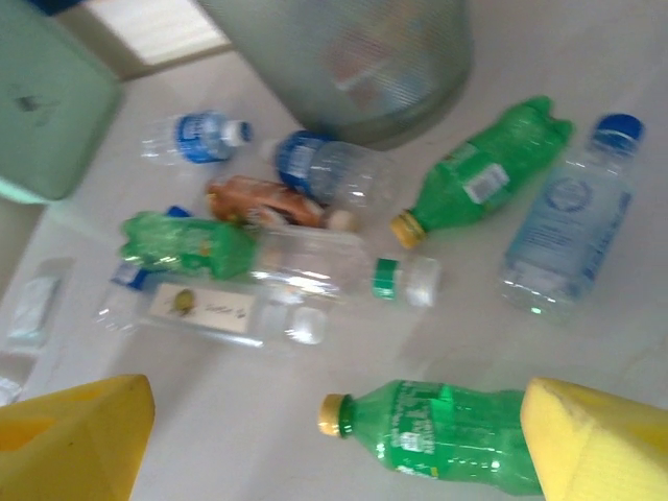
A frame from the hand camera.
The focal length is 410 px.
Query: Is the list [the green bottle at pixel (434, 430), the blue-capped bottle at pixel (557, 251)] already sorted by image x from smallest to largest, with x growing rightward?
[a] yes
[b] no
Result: [a] yes
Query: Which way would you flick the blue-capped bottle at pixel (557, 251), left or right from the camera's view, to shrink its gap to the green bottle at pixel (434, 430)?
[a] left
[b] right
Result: [a] left
